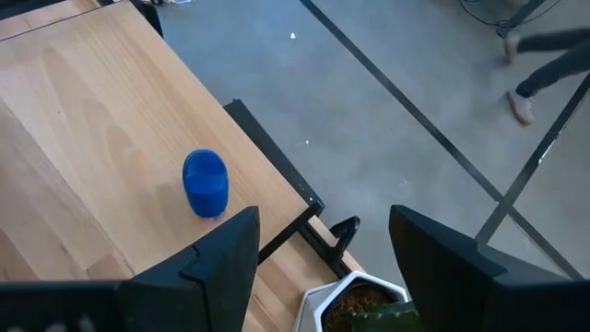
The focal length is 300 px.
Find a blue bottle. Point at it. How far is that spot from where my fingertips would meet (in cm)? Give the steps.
Where the fingertips would meet: at (329, 217), depth ≈ 10.9 cm
Blue bottle: at (206, 180), depth ≈ 27.2 cm
Forward = object depth − fingertip depth = 27.2 − 10.9 = 16.3 cm
Right of the fingertips ≈ -9.7 cm
Down from the fingertips ≈ -0.6 cm
Distance = √(forward² + right² + down²) = √(16.3² + (-9.7)² + (-0.6)²) = 19.0 cm
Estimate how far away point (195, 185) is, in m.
0.268
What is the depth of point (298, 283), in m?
0.493
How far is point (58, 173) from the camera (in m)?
0.325
